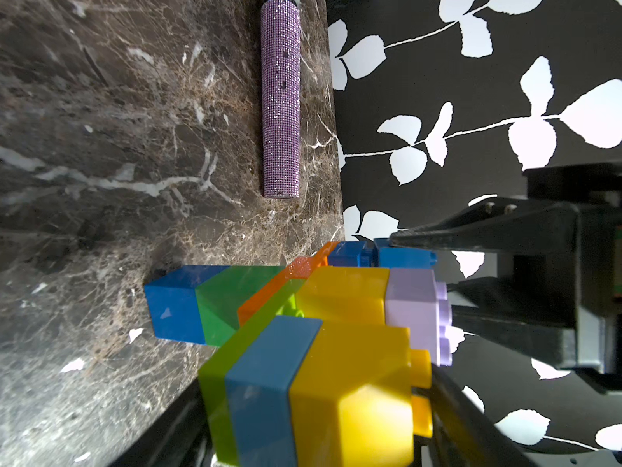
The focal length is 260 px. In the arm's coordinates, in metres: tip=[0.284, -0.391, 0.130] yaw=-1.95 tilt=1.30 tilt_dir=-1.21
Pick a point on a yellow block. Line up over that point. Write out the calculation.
Yellow block: at (342, 294)
Where the gripper would land: (109, 352)
Gap right in the image ≈ 0.009 m
Gap up in the image ≈ 0.027 m
Image right, in the arm's axes = (cos(yaw), sin(yaw)) = (cos(-1.95), sin(-1.95)) = (-0.370, -0.929)
Image up, in the arm's axes = (-sin(yaw), cos(yaw)) = (0.929, -0.370)
Move = gap right * image right + gap up * image up = 0.009 * (-0.370, -0.929) + 0.027 * (0.929, -0.370) = (0.022, -0.018) m
Goal = tip + move = (0.284, -0.391) + (0.022, -0.018) = (0.306, -0.409) m
Length of the move = sqrt(0.022^2 + (-0.018)^2) = 0.028 m
Lined up to begin with (within 0.02 m)? 0.028 >= 0.02, so no
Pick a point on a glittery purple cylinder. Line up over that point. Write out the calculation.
Glittery purple cylinder: at (275, 107)
Where the gripper would land: (109, 352)
Gap right in the image ≈ 0.098 m
Gap up in the image ≈ 0.195 m
Image right, in the arm's axes = (cos(yaw), sin(yaw)) = (cos(-1.95), sin(-1.95)) = (-0.370, -0.929)
Image up, in the arm's axes = (-sin(yaw), cos(yaw)) = (0.929, -0.370)
Move = gap right * image right + gap up * image up = 0.098 * (-0.370, -0.929) + 0.195 * (0.929, -0.370) = (0.145, -0.163) m
Goal = tip + move = (0.284, -0.391) + (0.145, -0.163) = (0.429, -0.554) m
Length of the move = sqrt(0.145^2 + (-0.163)^2) = 0.218 m
Lined up to begin with (within 0.02 m)? 0.218 >= 0.02, so no
